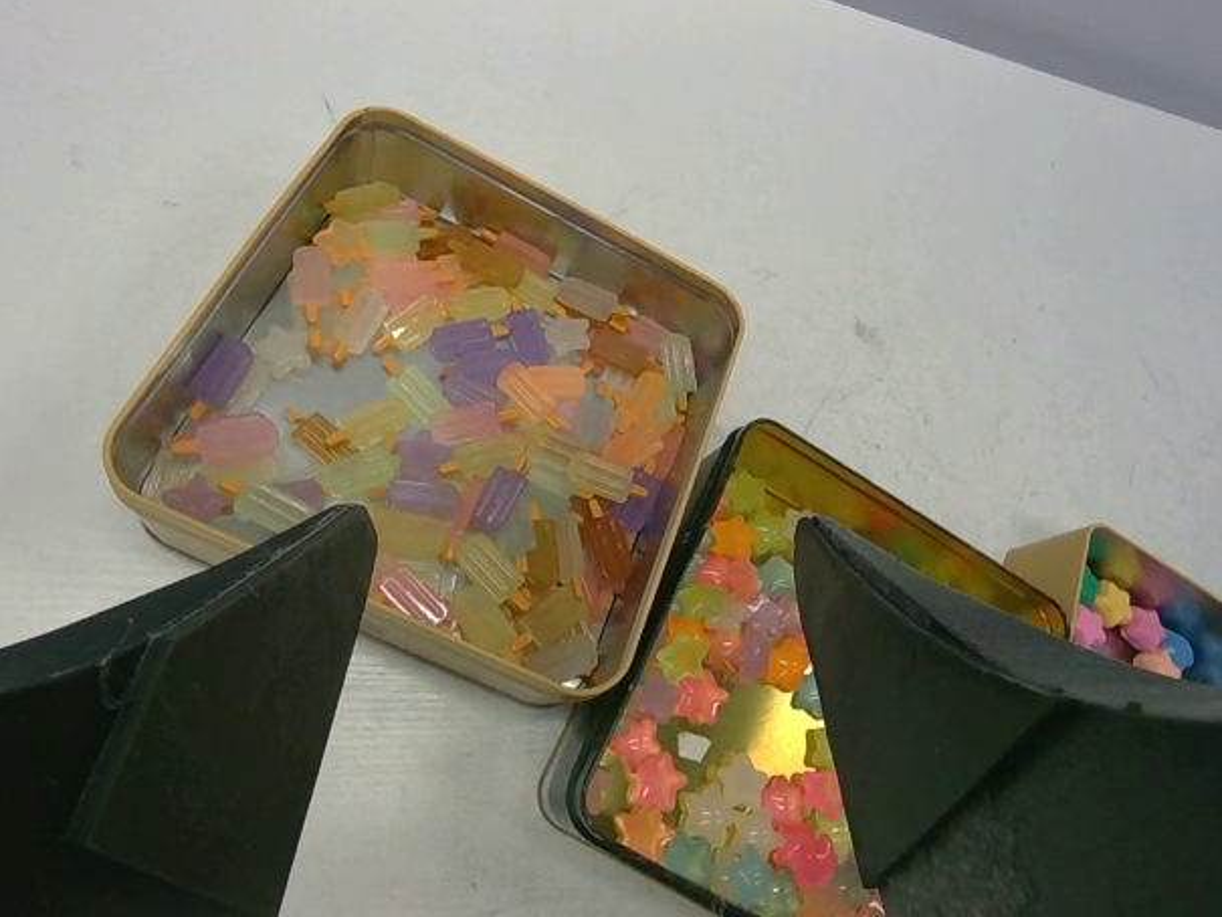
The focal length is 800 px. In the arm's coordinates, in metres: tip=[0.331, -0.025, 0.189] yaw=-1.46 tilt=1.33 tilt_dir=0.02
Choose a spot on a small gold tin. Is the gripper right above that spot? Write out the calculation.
Small gold tin: pixel (376, 144)
Where the gripper would land: (463, 651)
Gap right in the image ≈ -0.056 m
Gap up in the image ≈ 0.208 m
Image right, in the arm's axes = (cos(yaw), sin(yaw)) = (cos(-1.46), sin(-1.46)) = (0.111, -0.994)
Image up, in the arm's axes = (-sin(yaw), cos(yaw)) = (0.994, 0.111)
Move = gap right · image right + gap up · image up = -0.056 · (0.111, -0.994) + 0.208 · (0.994, 0.111) = (0.201, 0.079) m
Target = tip + move = (0.331, -0.025) + (0.201, 0.079) = (0.532, 0.054) m
Length of the move = √(0.201² + 0.079²) = 0.216 m
Lined up (within 0.02 m)? 0.216 ≥ 0.02, so no
